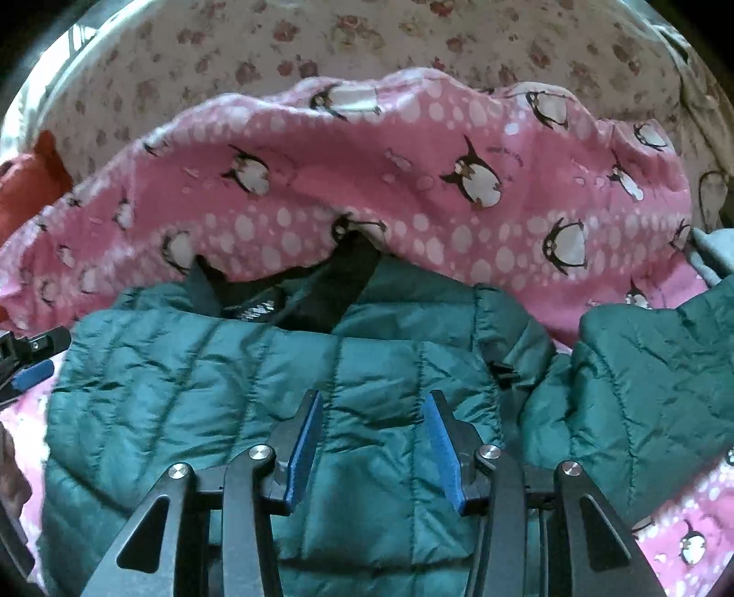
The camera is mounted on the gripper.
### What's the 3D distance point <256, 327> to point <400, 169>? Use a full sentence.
The vector from point <256, 327> to point <400, 169> has a length of 153 millimetres.

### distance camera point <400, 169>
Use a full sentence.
The range from the camera to point <400, 169> is 186 millimetres.

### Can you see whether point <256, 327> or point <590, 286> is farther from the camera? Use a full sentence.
Of the pair point <256, 327> and point <590, 286>, the one farther out is point <590, 286>.

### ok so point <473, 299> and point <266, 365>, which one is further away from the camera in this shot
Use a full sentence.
Between point <473, 299> and point <266, 365>, the more distant from the lens is point <473, 299>.

